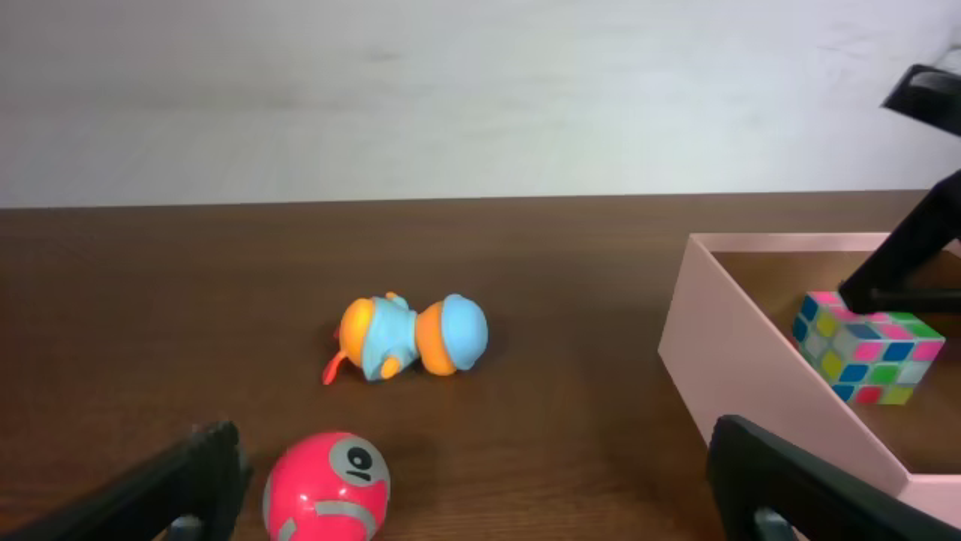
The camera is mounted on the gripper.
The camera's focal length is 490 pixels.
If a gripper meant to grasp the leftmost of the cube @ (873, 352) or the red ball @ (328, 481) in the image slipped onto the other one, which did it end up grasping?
the cube
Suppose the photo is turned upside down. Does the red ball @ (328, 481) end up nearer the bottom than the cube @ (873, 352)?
no
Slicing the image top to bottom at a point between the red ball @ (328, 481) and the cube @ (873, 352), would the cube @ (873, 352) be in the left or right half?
right
